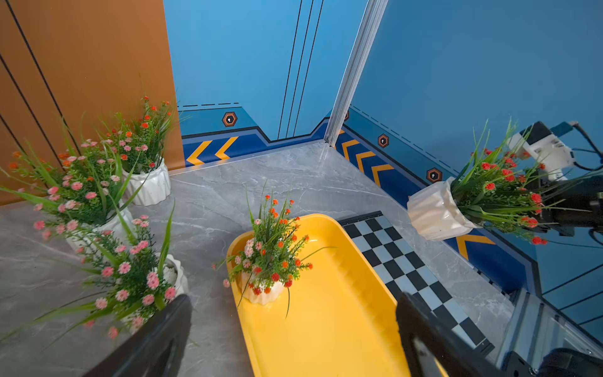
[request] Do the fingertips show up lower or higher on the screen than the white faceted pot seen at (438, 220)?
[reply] In the shot, the fingertips appear lower than the white faceted pot seen at (438, 220).
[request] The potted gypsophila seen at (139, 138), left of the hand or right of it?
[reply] Left!
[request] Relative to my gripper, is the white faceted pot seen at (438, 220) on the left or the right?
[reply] right
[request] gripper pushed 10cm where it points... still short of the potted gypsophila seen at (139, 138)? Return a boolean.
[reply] True
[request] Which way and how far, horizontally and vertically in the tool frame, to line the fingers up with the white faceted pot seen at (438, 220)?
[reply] Move the gripper 24.8cm right and 12.8cm down.
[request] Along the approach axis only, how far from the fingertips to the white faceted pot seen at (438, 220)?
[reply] 23.6cm from the fingertips.
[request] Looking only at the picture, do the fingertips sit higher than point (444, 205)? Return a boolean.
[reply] False.
